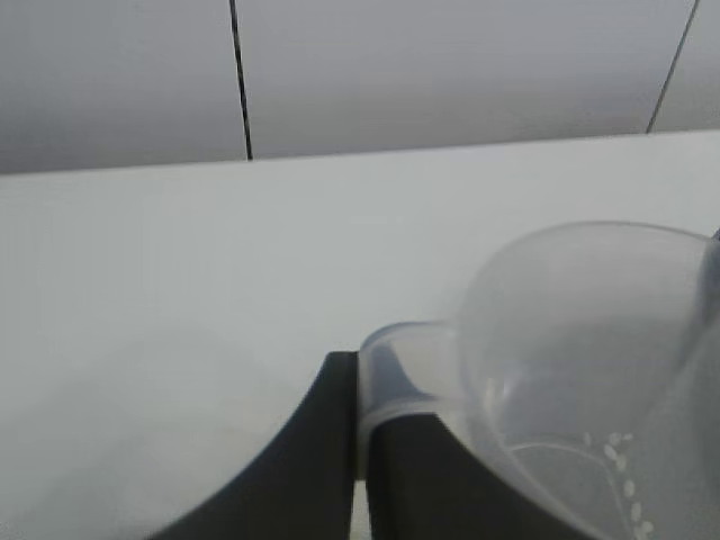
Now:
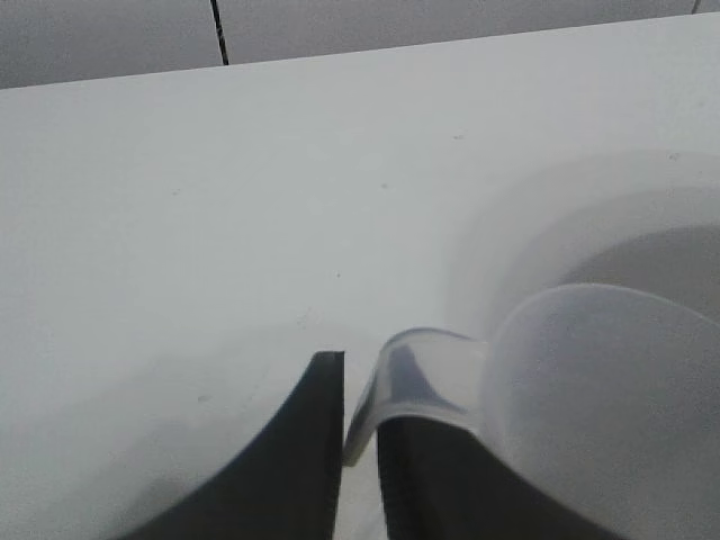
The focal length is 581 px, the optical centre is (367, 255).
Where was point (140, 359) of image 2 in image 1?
[178, 407]
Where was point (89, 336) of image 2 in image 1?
[138, 387]
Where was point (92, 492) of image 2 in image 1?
[141, 510]
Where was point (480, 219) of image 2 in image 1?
[455, 304]
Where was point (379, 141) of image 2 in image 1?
[376, 232]
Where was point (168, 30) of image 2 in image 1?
[203, 126]
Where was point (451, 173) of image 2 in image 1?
[434, 263]
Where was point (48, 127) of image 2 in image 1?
[102, 207]
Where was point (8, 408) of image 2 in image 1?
[74, 442]
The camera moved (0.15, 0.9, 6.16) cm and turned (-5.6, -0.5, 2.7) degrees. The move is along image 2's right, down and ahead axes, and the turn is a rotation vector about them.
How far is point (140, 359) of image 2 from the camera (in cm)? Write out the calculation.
Same point in image 1: (178, 407)
Lens distortion: small
With the camera's turn undone = (178, 407) rotated by (5.6, 0.5, -2.7) degrees = (193, 356)
Shift in x = 193 - 140 = 53 px
Pixels from centre = 193 - 367 = -174 px
Depth = (focal length · move right - pixels from centre · move ahead) / shift = (581 · 0.15 - (-174) · 6.16) / 53 = (87.15 - (-1071.84)) / 53 = 1158.99 / 53 = 21.9 cm
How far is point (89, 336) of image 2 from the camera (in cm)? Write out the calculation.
Same point in image 1: (138, 387)
Lens distortion: small
With the camera's turn undone = (138, 387) rotated by (5.6, 0.5, -2.7) degrees = (153, 338)
Shift in x = 153 - 89 = 64 px
Pixels from centre = 153 - 367 = -214 px
Depth = (focal length · move right - pixels from centre · move ahead) / shift = (581 · 0.15 - (-214) · 6.16) / 64 = (87.15 - (-1318.24)) / 64 = 1405.39 / 64 = 22.0 cm
